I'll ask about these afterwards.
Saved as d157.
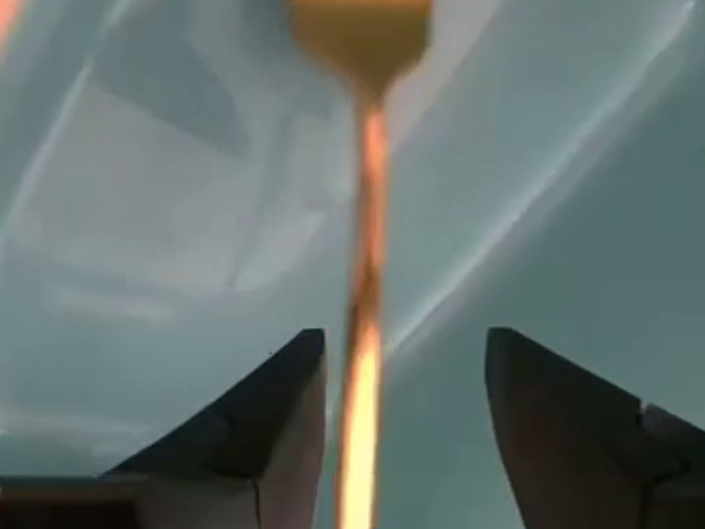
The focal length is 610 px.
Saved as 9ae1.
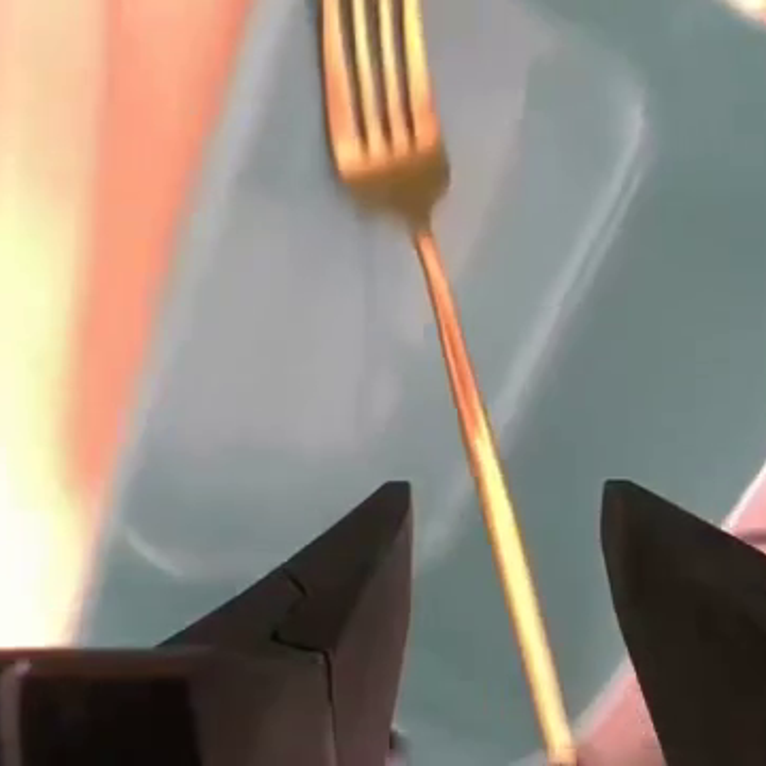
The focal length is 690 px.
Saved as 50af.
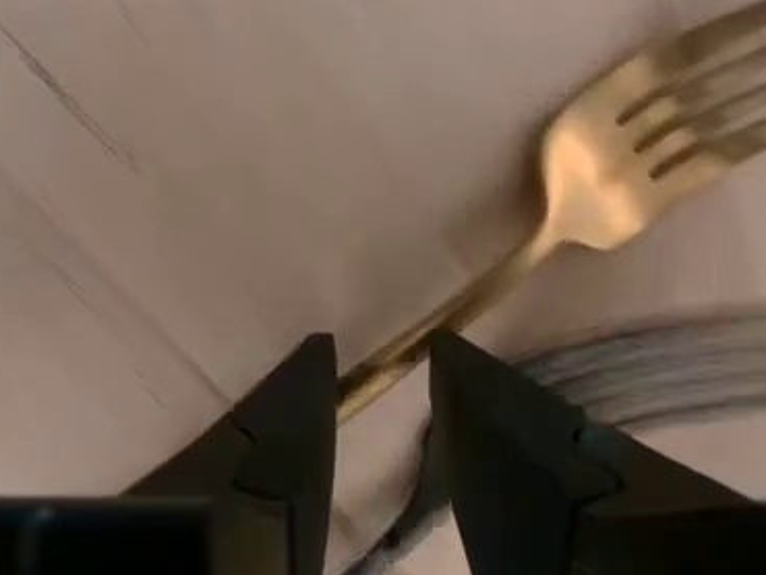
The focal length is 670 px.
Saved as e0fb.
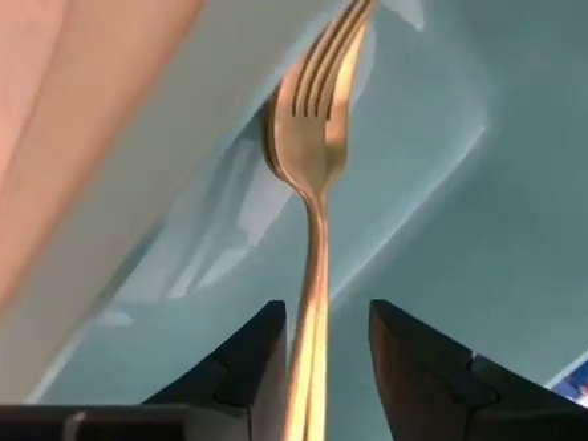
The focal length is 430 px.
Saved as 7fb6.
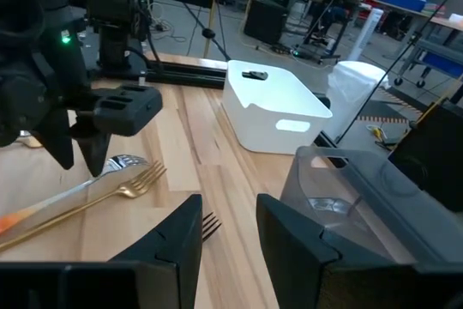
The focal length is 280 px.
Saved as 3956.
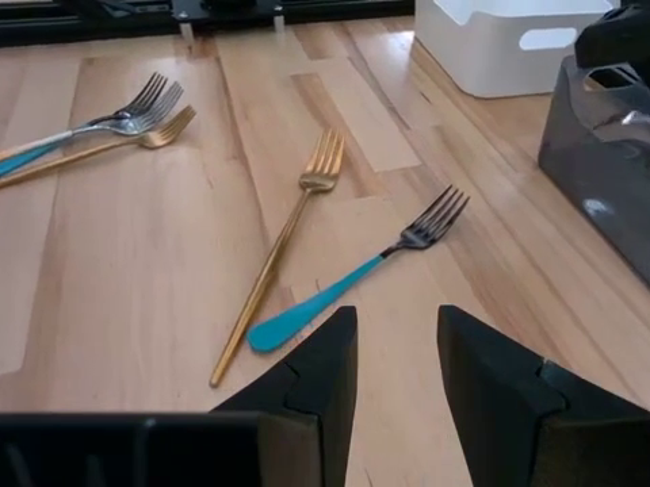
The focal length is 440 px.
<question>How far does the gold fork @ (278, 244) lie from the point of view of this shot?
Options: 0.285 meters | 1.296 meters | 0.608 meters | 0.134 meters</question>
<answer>0.285 meters</answer>
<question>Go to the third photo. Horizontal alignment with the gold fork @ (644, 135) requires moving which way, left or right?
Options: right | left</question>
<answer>right</answer>
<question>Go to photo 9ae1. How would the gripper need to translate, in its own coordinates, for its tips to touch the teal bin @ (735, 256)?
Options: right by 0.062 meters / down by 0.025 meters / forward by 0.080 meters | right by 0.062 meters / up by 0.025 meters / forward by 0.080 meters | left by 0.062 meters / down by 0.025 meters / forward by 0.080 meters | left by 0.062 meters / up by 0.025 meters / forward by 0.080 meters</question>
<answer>right by 0.062 meters / up by 0.025 meters / forward by 0.080 meters</answer>
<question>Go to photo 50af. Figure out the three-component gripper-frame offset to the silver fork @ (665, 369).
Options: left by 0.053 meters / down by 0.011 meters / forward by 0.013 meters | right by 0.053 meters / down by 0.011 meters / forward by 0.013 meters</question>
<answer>right by 0.053 meters / down by 0.011 meters / forward by 0.013 meters</answer>
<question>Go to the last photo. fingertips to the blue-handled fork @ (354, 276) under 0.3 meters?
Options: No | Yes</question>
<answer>Yes</answer>
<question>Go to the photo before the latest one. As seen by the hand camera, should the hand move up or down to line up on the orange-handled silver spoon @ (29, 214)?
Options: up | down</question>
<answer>down</answer>
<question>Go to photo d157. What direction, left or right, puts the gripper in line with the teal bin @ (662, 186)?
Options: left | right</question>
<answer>right</answer>
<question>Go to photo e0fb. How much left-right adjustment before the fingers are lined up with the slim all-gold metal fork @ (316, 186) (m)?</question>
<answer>left by 0.004 meters</answer>
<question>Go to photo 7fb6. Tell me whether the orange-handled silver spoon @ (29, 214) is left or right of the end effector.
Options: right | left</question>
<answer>left</answer>
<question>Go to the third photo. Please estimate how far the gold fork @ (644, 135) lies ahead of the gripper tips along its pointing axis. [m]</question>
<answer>0.013 meters</answer>
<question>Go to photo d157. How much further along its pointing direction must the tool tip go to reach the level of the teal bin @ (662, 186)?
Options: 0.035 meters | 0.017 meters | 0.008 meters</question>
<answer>0.035 meters</answer>
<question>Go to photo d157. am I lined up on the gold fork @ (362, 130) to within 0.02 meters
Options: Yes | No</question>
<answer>No</answer>
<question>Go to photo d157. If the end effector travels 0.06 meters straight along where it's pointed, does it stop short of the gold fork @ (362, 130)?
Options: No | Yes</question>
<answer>No</answer>
